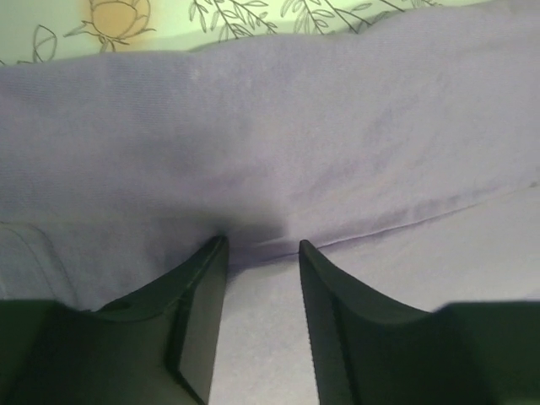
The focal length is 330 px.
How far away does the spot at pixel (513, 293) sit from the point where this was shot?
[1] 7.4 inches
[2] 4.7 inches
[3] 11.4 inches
3
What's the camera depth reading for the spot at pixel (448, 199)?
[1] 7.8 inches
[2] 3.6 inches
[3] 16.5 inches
1
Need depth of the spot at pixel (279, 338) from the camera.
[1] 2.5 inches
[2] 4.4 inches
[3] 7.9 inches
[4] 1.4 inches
3
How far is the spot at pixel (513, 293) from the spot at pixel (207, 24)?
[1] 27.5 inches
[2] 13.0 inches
2
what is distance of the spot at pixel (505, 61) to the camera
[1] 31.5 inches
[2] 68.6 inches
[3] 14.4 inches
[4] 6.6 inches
4
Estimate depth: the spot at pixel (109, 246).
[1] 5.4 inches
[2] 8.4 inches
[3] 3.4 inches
1
